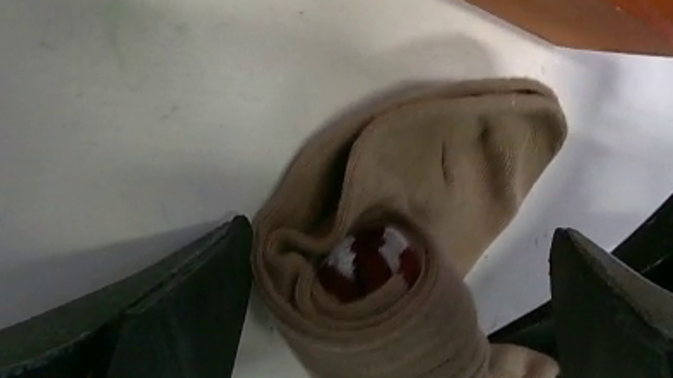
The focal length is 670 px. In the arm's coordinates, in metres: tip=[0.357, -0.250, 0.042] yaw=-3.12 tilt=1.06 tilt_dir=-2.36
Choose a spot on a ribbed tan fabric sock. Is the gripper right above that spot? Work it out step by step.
Ribbed tan fabric sock: pixel (446, 159)
Spot straight below the gripper: (348, 224)
Error right in the image ≈ 0.039 m
Error up in the image ≈ 0.008 m
Image right, in the arm's axes = (cos(yaw), sin(yaw)) = (cos(-3.12), sin(-3.12)) = (-1.000, -0.022)
Image up, in the arm's axes = (-sin(yaw), cos(yaw)) = (0.022, -1.000)
Move = error right × image right + error up × image up = 0.039 × (-1.000, -0.022) + 0.008 × (0.022, -1.000) = (-0.039, -0.009) m
Goal = tip + move = (0.357, -0.250) + (-0.039, -0.009) = (0.318, -0.259) m
Length of the move = √((-0.039)² + (-0.009)²) = 0.040 m
Lined up (within 0.02 m)? 0.040 ≥ 0.02, so no
